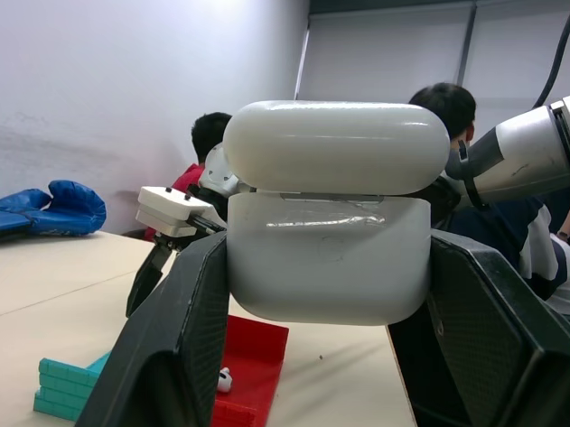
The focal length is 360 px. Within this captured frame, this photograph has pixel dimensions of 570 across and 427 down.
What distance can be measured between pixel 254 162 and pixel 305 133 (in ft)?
0.04

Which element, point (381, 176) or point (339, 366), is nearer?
point (381, 176)

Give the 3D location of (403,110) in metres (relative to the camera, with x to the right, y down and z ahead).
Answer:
(0.027, -0.024, 0.082)

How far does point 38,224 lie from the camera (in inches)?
25.81

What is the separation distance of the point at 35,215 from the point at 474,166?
73.0cm

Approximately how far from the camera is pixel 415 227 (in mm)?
87

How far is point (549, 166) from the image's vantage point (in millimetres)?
284

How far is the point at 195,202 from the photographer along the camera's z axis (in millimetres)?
289

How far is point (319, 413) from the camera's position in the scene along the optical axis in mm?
274

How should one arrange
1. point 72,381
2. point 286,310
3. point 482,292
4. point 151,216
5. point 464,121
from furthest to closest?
point 464,121, point 151,216, point 72,381, point 286,310, point 482,292

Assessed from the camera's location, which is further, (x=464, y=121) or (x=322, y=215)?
(x=464, y=121)

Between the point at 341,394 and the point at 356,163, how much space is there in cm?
28.6

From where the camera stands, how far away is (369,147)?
0.08m

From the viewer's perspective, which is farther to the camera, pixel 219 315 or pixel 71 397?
pixel 71 397

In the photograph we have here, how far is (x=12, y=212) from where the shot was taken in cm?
64.4

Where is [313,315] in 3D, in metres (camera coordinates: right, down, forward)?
(0.007, 0.025, 0.087)

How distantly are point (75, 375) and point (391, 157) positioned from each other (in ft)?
0.78

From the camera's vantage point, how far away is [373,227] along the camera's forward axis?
8.6 cm

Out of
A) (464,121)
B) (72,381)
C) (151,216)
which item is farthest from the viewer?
(464,121)

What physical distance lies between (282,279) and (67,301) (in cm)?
41.6

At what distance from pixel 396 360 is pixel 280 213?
374mm

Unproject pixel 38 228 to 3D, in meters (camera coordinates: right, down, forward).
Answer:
(-0.473, 0.030, 0.666)

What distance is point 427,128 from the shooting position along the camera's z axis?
0.08 metres
